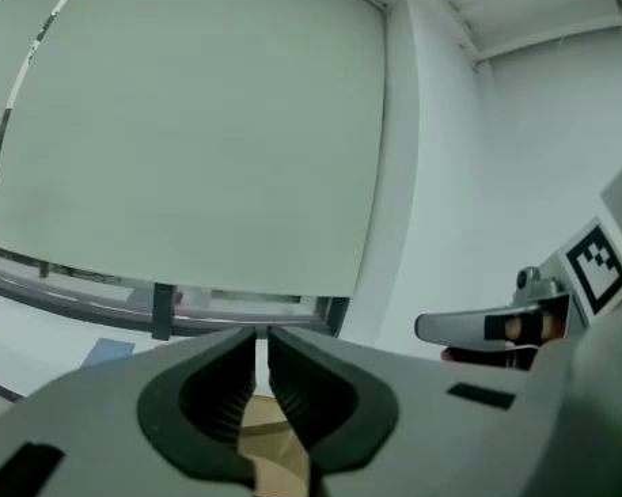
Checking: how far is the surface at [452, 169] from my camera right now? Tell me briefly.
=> The surface at [452, 169] appears at a camera distance of 105.7 centimetres.
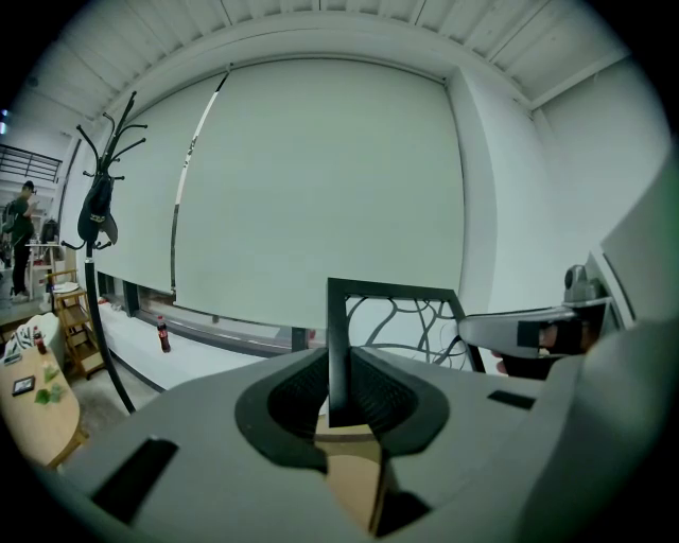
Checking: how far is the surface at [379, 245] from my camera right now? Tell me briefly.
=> The surface at [379, 245] appears at a camera distance of 76.0 centimetres.
